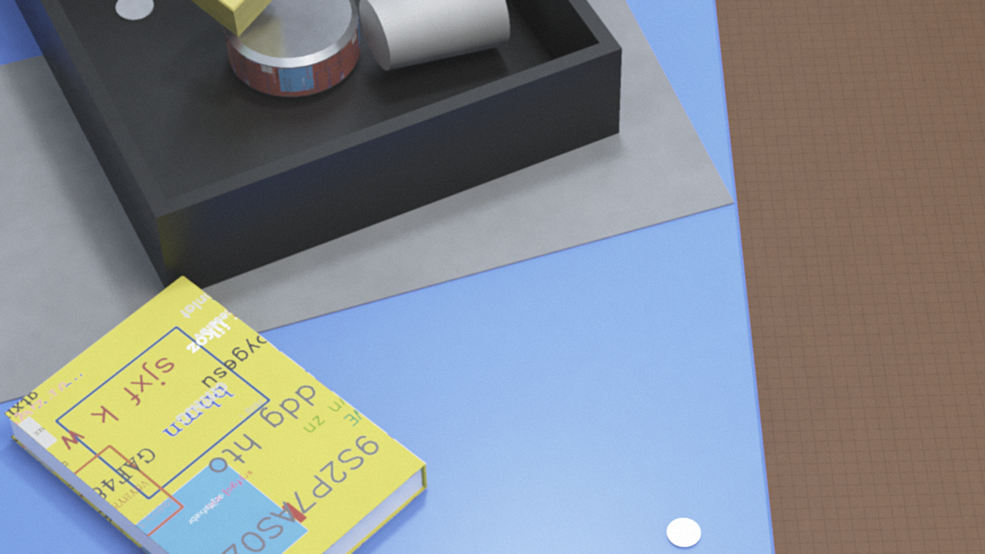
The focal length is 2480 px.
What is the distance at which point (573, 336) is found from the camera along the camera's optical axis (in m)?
1.452

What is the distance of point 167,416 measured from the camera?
138.8cm

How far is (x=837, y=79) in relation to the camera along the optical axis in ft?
8.447

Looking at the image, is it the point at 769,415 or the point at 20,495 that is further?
the point at 769,415

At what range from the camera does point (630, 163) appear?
5.037 ft

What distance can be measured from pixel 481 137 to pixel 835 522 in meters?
0.853

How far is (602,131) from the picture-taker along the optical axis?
154.3cm

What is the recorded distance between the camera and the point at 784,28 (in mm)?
2623

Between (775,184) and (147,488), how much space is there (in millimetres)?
1239

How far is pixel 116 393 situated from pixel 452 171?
0.251 m

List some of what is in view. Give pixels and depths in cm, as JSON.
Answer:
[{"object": "coin", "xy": [683, 533], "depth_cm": 136.1}, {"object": "cup", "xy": [432, 28], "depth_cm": 154.2}]

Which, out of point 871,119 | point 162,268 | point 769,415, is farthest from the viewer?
point 871,119

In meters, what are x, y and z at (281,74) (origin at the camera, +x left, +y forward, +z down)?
(0.132, 1.550, -0.127)

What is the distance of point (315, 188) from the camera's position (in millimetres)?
1459

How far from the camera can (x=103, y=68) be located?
1591mm

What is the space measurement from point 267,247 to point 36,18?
0.233 metres

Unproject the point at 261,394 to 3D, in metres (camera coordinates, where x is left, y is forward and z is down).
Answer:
(0.130, 1.397, 0.066)

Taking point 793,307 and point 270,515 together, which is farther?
point 793,307
